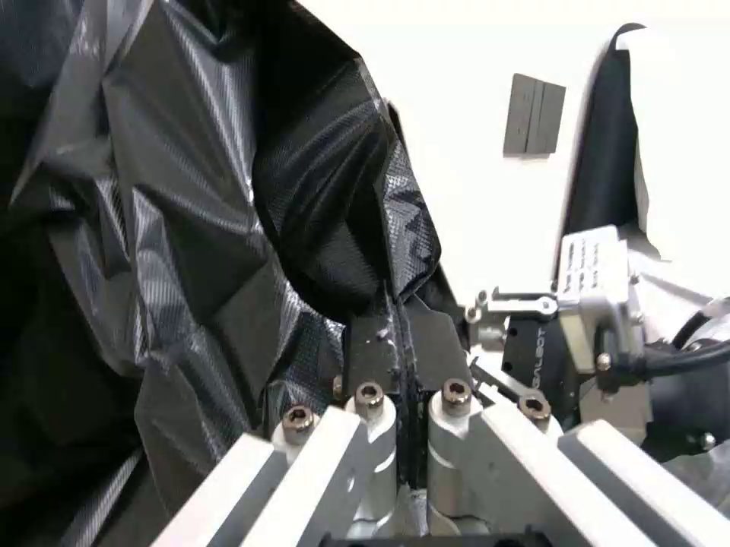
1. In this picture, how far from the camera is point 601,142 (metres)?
0.715
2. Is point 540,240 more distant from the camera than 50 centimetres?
yes
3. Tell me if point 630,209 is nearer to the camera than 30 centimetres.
no
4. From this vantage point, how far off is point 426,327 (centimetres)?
9.9
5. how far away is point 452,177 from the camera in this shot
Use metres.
0.528
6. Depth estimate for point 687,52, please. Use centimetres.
70.7
